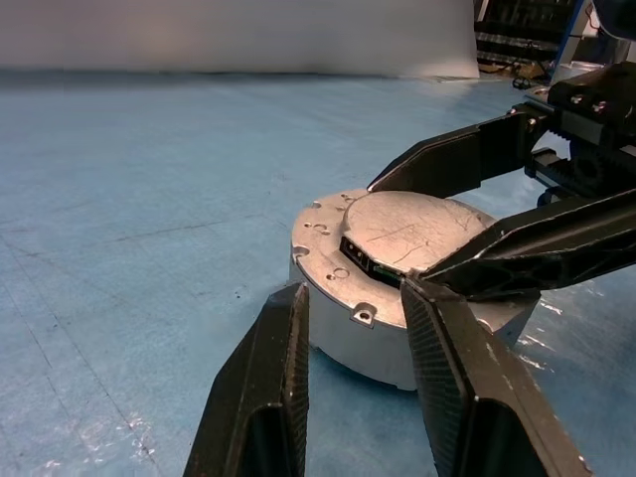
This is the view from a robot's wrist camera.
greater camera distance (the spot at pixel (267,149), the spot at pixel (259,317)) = spot at pixel (267,149)
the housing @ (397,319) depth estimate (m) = 0.112
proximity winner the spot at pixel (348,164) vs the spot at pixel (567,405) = spot at pixel (567,405)
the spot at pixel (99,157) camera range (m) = 0.262
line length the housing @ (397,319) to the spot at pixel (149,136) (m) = 0.272
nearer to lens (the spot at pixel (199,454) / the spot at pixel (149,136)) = spot at pixel (199,454)
